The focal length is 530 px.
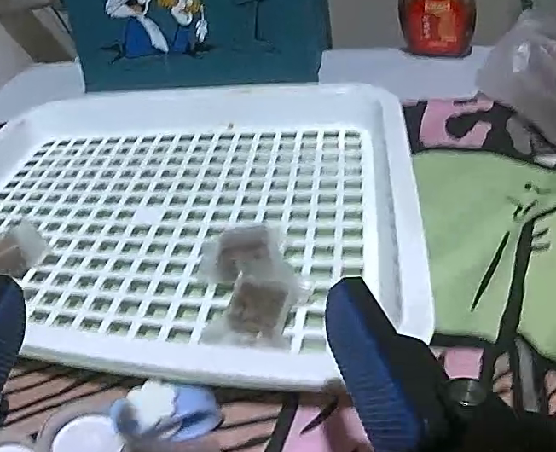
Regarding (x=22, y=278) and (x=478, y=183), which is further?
(x=478, y=183)

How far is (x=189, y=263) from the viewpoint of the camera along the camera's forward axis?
281mm

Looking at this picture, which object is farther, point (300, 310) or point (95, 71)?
point (95, 71)

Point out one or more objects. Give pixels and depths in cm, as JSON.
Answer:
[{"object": "rabbit cartoon", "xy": [136, 3], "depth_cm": 47.9}, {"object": "white plastic lattice tray", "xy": [402, 175], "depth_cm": 28.7}, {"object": "cartoon-printed cloth", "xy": [553, 223], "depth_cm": 28.6}]

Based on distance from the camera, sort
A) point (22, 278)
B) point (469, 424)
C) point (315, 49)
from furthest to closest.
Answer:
point (315, 49) > point (22, 278) > point (469, 424)

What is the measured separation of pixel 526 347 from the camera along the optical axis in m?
0.227

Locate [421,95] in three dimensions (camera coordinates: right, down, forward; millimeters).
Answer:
(130, -110, 443)

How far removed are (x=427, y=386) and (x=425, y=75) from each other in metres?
0.442

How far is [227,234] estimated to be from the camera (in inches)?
10.53

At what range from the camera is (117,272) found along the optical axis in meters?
0.281

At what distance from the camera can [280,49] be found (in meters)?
0.482

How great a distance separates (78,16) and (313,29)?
0.244 metres

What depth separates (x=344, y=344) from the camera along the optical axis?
0.111 metres

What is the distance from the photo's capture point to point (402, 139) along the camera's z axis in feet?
1.047

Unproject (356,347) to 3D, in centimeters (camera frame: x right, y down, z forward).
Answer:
(1.7, 2.5, 10.5)

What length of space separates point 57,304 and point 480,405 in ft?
0.765

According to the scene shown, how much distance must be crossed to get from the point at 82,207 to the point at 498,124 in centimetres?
31.3

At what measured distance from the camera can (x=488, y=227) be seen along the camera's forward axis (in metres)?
0.296
